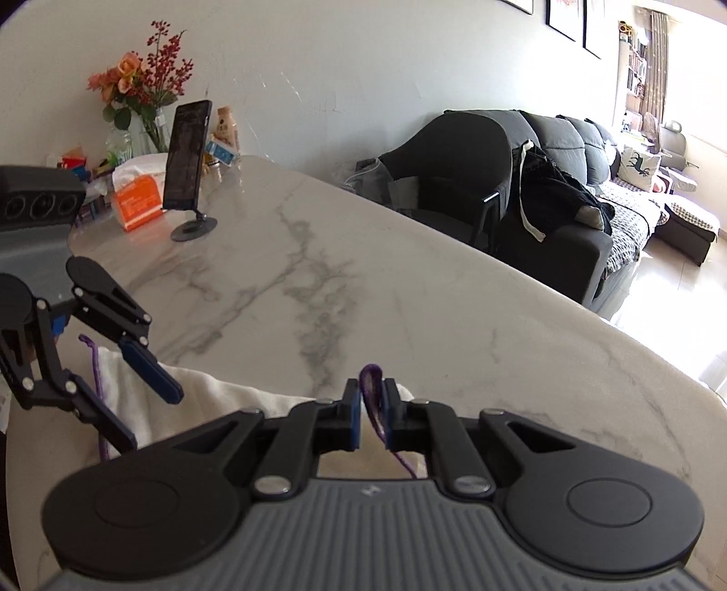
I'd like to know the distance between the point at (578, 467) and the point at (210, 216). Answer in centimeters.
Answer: Roughly 60cm.
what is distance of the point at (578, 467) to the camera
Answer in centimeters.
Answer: Roughly 6cm.
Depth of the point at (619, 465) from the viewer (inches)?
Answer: Roughly 2in.
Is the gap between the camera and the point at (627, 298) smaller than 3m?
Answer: Yes.
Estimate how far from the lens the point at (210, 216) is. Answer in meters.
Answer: Roughly 0.53m.
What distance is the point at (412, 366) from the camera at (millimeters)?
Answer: Roughly 264mm.
